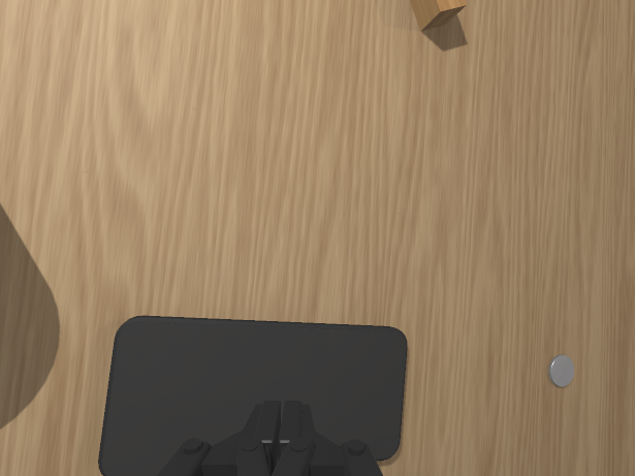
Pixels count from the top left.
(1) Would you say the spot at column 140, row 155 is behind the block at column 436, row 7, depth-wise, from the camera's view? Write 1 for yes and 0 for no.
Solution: 0
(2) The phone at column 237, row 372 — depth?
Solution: 18.1 centimetres.
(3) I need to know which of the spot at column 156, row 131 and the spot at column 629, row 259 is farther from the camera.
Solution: The spot at column 629, row 259.
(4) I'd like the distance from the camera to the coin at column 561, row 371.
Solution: 25.2 centimetres.
